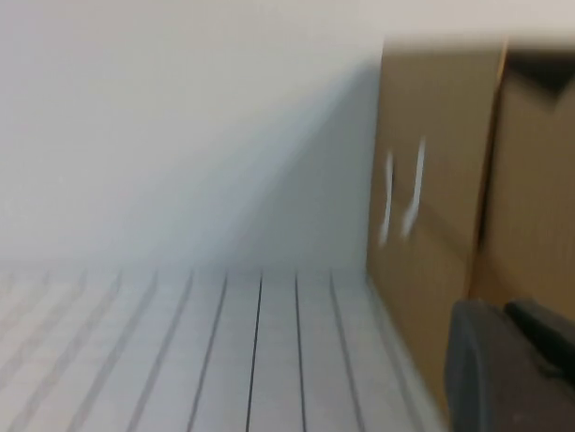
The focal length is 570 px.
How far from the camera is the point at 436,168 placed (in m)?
0.482

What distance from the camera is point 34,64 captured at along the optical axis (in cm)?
66.0

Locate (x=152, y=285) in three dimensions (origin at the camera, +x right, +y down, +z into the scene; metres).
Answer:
(-0.175, 0.089, 0.739)

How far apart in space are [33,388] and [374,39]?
0.505 meters

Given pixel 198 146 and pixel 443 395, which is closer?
pixel 443 395

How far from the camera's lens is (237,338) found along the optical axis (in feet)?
1.985

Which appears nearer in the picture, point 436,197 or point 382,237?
point 436,197

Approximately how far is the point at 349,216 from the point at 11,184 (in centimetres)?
41.9

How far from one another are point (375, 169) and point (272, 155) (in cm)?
12.8

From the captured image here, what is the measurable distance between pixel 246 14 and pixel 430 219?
324mm

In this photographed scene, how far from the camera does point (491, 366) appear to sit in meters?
0.085

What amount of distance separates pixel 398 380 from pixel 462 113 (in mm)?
253

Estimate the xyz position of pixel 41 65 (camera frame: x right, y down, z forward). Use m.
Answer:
(-0.282, -0.173, 0.660)

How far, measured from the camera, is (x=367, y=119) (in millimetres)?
692

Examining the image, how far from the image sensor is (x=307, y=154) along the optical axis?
2.319ft

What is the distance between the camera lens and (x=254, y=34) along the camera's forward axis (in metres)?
0.656

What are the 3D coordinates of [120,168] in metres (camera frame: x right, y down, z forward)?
(-0.205, -0.058, 0.702)

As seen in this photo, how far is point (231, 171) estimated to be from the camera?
0.711 meters

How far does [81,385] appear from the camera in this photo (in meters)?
0.519

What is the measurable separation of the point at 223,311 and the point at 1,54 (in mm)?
388

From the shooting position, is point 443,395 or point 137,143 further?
point 137,143
